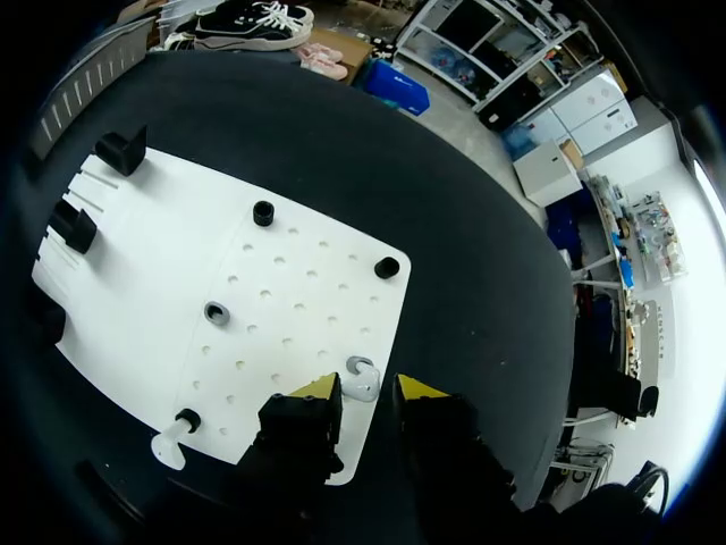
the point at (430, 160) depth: 21.5 cm
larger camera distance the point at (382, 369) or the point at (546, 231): The point at (546, 231)
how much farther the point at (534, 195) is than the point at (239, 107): 170.9 cm
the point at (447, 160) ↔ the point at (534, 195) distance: 238.7 cm
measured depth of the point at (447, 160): 22.9 cm
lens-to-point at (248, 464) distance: 5.2 cm
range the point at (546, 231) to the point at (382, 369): 273.4 cm
